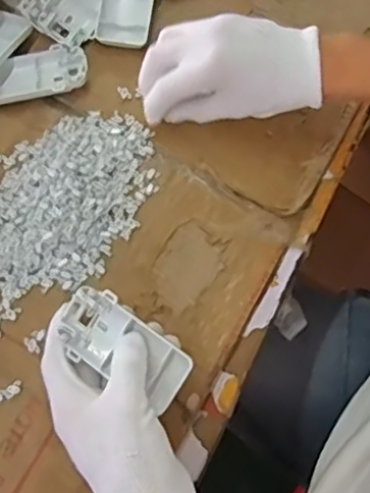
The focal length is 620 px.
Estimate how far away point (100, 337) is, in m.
0.41
